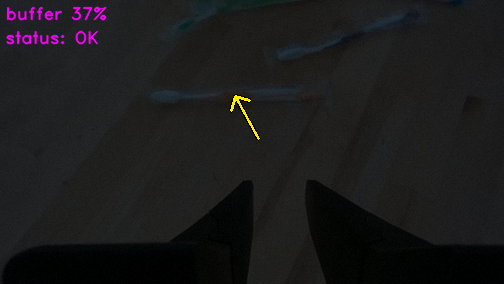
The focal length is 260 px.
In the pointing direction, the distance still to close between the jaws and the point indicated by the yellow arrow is 19 centimeters.
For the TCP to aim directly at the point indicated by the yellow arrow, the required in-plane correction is 3 centimeters to the left and 1 centimeter up.
